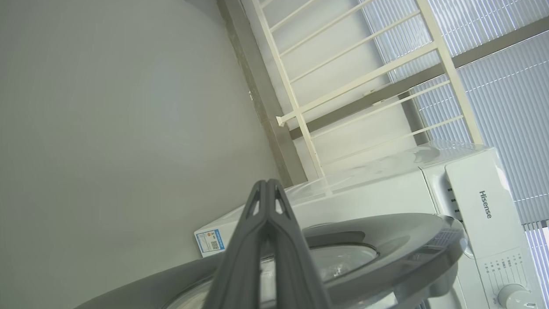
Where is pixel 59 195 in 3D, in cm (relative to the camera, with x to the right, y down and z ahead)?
(-45.6, 8.7, 43.3)

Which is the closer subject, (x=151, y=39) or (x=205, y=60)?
(x=151, y=39)

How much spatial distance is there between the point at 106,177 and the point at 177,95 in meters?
0.395

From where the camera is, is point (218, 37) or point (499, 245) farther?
point (218, 37)

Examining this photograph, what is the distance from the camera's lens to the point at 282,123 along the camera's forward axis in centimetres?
126.1

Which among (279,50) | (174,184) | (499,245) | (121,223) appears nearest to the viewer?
(499,245)

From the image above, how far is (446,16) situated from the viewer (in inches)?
39.52

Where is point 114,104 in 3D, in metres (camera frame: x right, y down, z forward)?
(-0.453, -0.141, 0.589)

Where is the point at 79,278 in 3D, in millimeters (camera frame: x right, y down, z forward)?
(-400, 256, 421)

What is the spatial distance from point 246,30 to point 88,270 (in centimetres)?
133.5

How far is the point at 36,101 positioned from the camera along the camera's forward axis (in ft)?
1.445

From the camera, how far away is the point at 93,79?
21.99 inches

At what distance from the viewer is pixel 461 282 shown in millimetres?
371

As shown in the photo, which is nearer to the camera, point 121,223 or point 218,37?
point 121,223

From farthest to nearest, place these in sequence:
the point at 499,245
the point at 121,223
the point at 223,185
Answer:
the point at 223,185 → the point at 121,223 → the point at 499,245

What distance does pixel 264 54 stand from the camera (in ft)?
4.127

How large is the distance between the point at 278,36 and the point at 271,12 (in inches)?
5.04

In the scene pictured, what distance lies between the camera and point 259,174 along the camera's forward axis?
108.9cm

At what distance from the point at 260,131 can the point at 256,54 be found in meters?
0.485

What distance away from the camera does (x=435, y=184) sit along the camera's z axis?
15.06 inches

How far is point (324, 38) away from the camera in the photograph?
1.093 m

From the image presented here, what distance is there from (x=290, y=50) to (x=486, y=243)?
3.530ft

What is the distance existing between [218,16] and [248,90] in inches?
19.22
